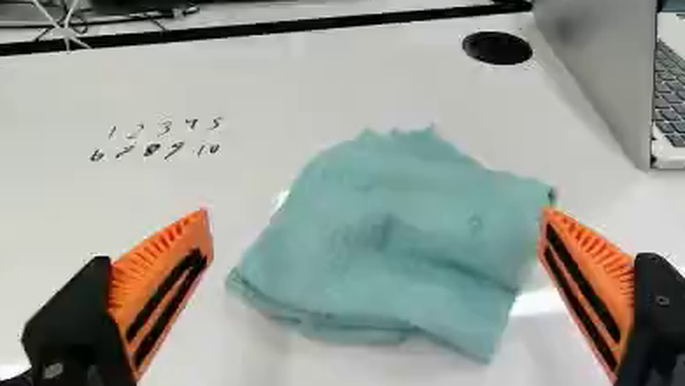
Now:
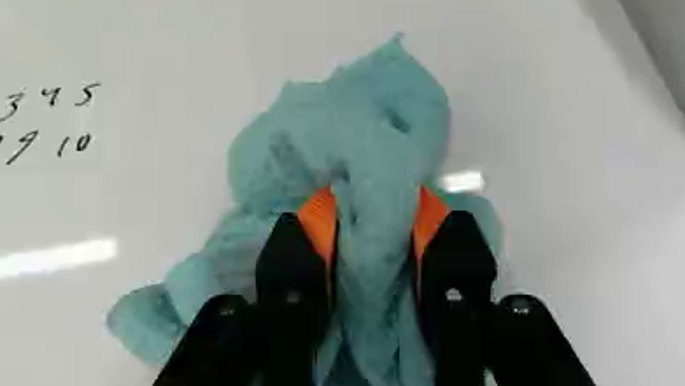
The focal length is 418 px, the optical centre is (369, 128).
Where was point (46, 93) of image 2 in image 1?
[188, 122]
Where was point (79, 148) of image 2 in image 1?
[212, 151]
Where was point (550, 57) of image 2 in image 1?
[529, 112]
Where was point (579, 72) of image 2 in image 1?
[548, 121]
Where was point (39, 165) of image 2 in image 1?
[185, 161]
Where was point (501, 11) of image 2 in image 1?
[494, 86]
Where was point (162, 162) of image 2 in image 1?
[267, 161]
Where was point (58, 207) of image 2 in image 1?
[200, 182]
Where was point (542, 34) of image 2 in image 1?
[522, 99]
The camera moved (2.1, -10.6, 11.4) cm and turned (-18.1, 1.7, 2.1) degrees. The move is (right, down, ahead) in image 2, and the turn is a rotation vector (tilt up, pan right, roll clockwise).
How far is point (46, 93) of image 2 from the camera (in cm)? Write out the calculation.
In image 1: (188, 122)
Lens distortion: small
Without the rotation = (188, 122) rotated by (18.1, -1.7, -2.1) degrees = (160, -9)
Parallax in x = 160 - 46 = 114 px
Pixels from centre = 160 - 369 = -209 px
Depth = (focal length · move right - pixels from centre · move ahead) / parallax = (418 · 2.1 - (-209) · 11.4) / 114 = (877.8 - (-2382.6)) / 114 = 3260.4 / 114 = 28.6 cm
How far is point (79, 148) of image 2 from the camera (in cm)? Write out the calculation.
In image 1: (212, 151)
Lens distortion: small
Without the rotation = (212, 151) rotated by (18.1, -1.7, -2.1) degrees = (191, 22)
Parallax in y = 22 - 148 = -126 px
Pixels from centre = 22 - 128 = -106 px
Depth = (focal length · move down - pixels from centre · move ahead) / parallax = (418 · (-10.6) - (-106) · 11.4) / (-126) = (-4430.8 - (-1208.4)) / (-126) = -3222.4 / (-126) = 25.6 cm
